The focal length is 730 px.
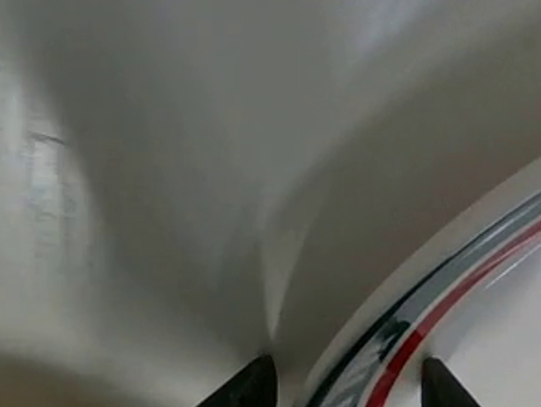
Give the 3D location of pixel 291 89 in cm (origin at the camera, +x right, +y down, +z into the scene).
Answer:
(0.3, -1.6, 10.4)

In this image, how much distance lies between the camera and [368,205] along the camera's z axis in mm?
119

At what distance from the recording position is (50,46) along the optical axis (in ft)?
0.315

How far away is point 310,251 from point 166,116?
0.035 m

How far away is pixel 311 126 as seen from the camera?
0.108 meters

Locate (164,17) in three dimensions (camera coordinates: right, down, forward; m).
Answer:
(-0.013, -0.023, 0.096)

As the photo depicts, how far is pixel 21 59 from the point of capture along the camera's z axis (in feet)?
0.317

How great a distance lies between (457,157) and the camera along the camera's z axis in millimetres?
115

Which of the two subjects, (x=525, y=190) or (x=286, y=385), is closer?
(x=525, y=190)

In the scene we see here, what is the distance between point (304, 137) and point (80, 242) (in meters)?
0.039

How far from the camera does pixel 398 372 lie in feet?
0.477

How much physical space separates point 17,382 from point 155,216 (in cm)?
4.6

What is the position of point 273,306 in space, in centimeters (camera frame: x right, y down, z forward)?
(0.1, 1.9, 13.2)

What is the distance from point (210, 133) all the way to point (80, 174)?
2.0 cm

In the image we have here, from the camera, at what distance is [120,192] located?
0.367 feet

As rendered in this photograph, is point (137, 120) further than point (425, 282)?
No

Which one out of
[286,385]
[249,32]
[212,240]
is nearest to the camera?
[249,32]

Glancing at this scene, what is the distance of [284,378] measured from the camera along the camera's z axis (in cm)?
14.5

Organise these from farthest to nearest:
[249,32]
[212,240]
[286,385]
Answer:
[286,385] > [212,240] > [249,32]

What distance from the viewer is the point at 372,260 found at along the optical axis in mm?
127

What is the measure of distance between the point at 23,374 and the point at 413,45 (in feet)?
0.293

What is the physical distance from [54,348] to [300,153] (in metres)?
0.058
